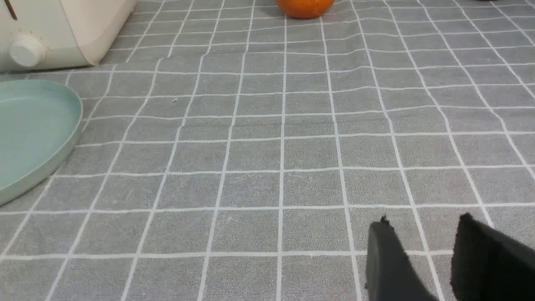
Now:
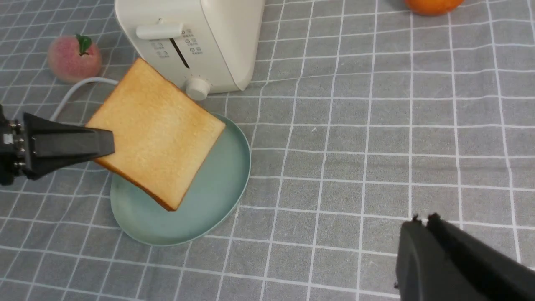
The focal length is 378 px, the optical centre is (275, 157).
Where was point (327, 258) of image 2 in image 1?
[170, 222]
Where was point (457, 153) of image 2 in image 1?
[333, 111]
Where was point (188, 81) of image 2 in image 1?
[15, 38]
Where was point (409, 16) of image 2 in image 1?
[284, 19]
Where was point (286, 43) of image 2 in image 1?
[155, 36]
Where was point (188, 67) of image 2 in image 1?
[15, 18]
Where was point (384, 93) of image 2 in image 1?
[256, 68]
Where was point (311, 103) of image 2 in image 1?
[174, 77]
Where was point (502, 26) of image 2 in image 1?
[369, 22]
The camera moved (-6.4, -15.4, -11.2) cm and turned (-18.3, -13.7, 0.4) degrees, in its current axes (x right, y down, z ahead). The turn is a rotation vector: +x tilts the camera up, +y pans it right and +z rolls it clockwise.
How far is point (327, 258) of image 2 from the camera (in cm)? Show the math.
Match in image 1: (170, 222)
Lens distortion: small
Corrected for the turn = (170, 222) rotated by (18.3, 13.7, -0.4) degrees = (264, 100)
Shift in y = 100 - 258 = -158 px
Pixels from centre = 100 - 157 = -57 px
Depth = (focal length · move down - pixels from centre · move ahead) / shift = (378 · (-15.4) - (-57) · (-11.2)) / (-158) = (-5821.2 - 638.4) / (-158) = -6459.6 / (-158) = 40.9 cm
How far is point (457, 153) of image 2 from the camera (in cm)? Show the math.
Match in image 1: (333, 111)
Lens distortion: small
Corrected for the turn = (333, 111) rotated by (18.3, 13.7, -0.4) degrees = (442, -31)
Shift in y = -31 - 153 = -184 px
Pixels from centre = -31 - 157 = -188 px
Depth = (focal length · move down - pixels from centre · move ahead) / shift = (378 · (-15.4) - (-188) · (-11.2)) / (-184) = (-5821.2 - 2105.6) / (-184) = -7926.8 / (-184) = 43.1 cm
